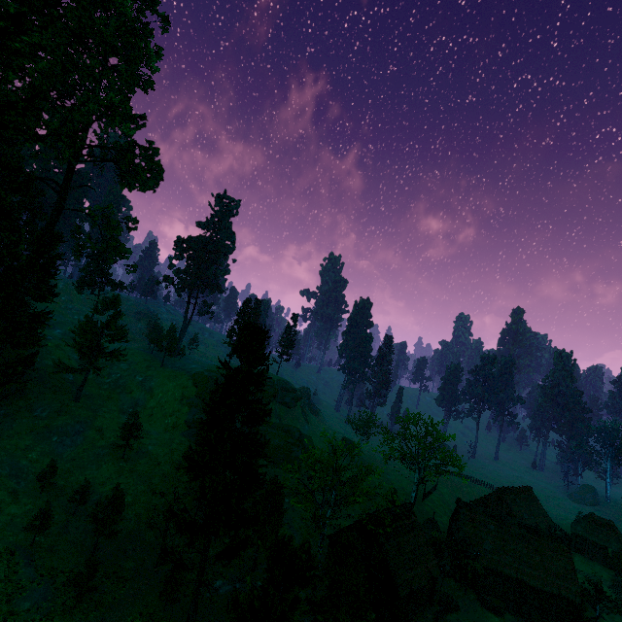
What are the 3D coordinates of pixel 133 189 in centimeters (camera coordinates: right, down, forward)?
(-2693, -1852, 4722)

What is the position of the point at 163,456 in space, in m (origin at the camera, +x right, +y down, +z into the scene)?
(-20.62, 20.35, 43.56)

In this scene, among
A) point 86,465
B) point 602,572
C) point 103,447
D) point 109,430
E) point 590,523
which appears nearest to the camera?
point 86,465

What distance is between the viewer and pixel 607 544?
5122cm

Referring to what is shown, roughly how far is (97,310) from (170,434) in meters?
22.3

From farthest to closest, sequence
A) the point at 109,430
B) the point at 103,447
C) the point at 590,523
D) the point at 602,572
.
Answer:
the point at 590,523
the point at 602,572
the point at 109,430
the point at 103,447

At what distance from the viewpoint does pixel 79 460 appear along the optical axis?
38.2 meters

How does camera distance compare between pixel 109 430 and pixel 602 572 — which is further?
pixel 602 572

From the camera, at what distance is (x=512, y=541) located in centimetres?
3797

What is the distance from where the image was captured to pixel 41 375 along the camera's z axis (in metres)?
47.5

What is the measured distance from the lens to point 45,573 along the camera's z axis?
2511 cm

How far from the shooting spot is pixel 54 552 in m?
27.2

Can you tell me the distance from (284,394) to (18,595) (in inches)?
2017

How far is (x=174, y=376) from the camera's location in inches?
2335

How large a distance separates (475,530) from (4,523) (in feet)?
164

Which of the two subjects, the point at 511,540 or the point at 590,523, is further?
the point at 590,523

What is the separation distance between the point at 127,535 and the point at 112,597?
266 inches

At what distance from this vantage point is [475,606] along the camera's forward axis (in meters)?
33.5

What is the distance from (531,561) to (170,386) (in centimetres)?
5750

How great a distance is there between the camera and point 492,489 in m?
74.3

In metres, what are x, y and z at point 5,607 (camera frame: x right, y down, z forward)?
(-21.35, 20.73, 21.72)

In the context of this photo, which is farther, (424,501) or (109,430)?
(424,501)

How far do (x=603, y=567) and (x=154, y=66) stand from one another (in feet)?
334
